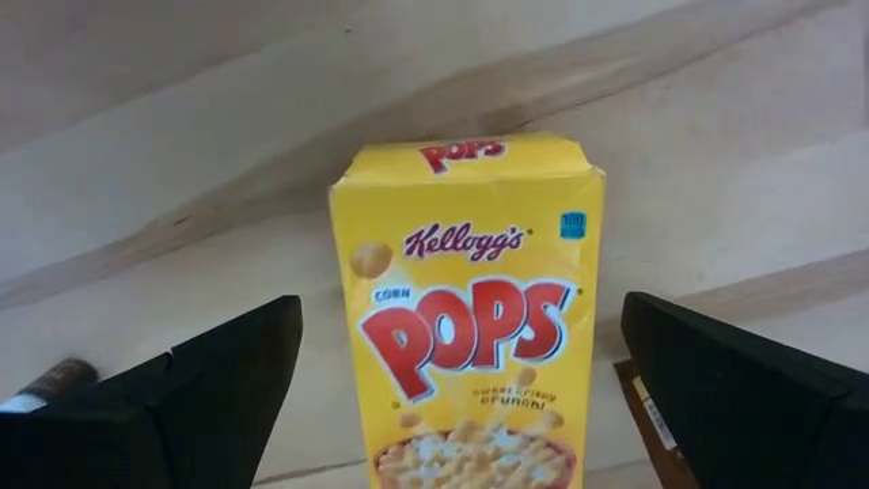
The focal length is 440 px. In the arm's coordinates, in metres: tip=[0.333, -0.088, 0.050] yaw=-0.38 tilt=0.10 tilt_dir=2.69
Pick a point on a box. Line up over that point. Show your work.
Box: pixel (467, 299)
Where the gripper would land: (475, 285)
Error right in the picture ≈ -0.002 m
Error up in the picture ≈ -0.005 m
Picture right, in the arm's axes = (cos(yaw), sin(yaw)) = (cos(-0.38), sin(-0.38)) = (0.929, -0.371)
Picture up, in the arm's axes = (-sin(yaw), cos(yaw)) = (0.371, 0.929)
Move = error right × picture right + error up × picture up = -0.002 × (0.929, -0.371) + (-0.005) × (0.371, 0.929) = (-0.004, -0.004) m
Goal = tip + move = (0.333, -0.088) + (-0.004, -0.004) = (0.329, -0.092) m
Distance to move = √((-0.004)² + (-0.004)²) = 0.006 m
Lined up before moving (within 0.02 m)? 0.006 < 0.02, so yes
